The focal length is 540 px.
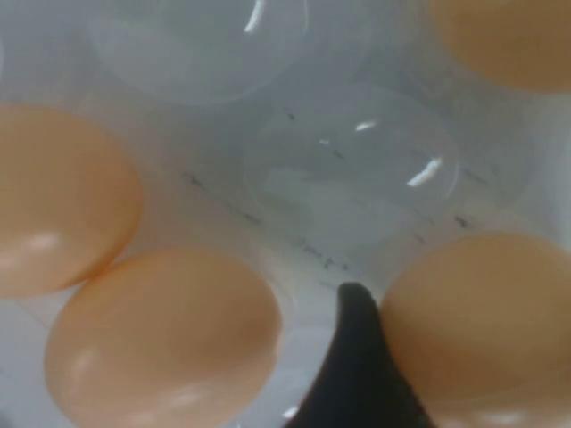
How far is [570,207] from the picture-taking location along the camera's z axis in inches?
5.14

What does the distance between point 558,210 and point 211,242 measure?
0.088 m

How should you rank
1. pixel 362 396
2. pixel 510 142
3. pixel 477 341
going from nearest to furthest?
pixel 362 396 → pixel 477 341 → pixel 510 142

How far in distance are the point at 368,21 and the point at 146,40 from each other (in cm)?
5.5

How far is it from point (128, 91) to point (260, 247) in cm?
5.3

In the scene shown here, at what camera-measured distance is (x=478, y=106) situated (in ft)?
0.422

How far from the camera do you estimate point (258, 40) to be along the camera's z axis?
0.134 metres

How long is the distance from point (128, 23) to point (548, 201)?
0.365ft

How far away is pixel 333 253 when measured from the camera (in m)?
0.144

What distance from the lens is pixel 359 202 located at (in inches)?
5.49

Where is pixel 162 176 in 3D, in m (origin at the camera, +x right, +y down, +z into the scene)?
(-0.031, -0.012, 0.143)

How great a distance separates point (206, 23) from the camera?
0.443 feet

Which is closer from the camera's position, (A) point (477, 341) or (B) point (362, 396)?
(B) point (362, 396)

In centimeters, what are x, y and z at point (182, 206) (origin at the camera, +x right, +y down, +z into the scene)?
(-2.6, -0.4, 14.5)

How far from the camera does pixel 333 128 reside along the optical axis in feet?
0.442

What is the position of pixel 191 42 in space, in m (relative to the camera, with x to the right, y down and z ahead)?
(-0.022, -0.045, 0.137)

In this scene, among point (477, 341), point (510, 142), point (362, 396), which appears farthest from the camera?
point (510, 142)

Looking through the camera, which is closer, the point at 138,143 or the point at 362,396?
the point at 362,396

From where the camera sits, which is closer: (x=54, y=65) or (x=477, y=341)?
(x=477, y=341)

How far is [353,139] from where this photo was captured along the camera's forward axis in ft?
0.442

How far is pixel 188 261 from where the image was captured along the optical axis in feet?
0.419

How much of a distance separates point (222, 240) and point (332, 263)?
3.0cm

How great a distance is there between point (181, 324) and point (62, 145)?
0.158 ft
